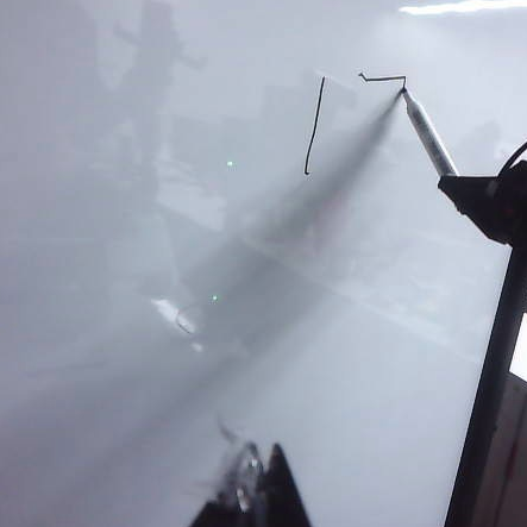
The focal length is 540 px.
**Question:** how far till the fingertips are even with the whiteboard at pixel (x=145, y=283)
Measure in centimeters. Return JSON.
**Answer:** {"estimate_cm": 28.2}

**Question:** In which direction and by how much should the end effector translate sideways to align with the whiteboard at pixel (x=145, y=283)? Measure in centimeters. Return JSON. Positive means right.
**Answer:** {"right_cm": -12.1}

